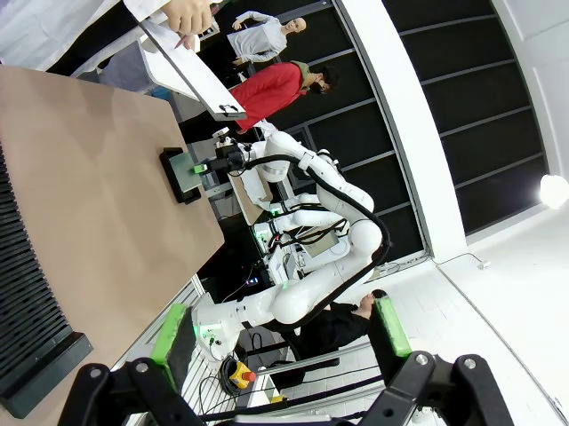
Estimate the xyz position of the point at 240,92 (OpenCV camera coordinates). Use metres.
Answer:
(-0.313, -0.891, 2.165)

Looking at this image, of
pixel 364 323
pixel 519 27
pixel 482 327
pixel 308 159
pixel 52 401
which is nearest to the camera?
pixel 52 401

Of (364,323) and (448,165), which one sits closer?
(364,323)

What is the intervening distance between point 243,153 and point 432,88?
4520 millimetres

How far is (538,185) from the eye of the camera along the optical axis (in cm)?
458.7

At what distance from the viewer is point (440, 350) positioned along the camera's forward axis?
313.8 cm

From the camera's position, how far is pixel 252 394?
1.146m

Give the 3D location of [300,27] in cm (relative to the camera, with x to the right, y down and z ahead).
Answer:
(14.8, -181.2, 269.0)

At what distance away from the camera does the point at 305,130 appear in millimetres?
4881

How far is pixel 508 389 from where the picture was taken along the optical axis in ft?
6.983

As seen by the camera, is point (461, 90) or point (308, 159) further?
point (461, 90)

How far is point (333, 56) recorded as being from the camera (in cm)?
445.9

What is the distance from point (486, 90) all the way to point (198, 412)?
18.592 feet

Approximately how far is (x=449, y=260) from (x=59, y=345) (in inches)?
214.59

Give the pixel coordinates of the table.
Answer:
[108, 204]

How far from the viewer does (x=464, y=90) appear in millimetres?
4350

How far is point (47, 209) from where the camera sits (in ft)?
1.474

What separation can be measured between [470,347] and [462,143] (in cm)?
324.3
